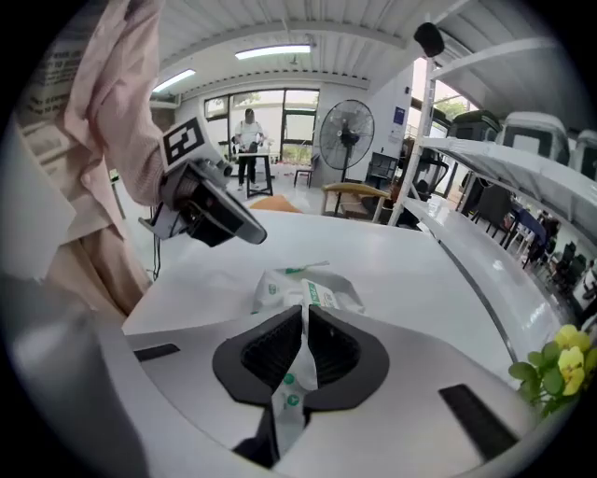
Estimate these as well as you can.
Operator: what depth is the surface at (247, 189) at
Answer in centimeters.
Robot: Around 220.4 cm.
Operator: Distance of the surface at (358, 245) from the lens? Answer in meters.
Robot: 0.314 m.
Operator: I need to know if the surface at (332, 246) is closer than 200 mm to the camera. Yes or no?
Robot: No
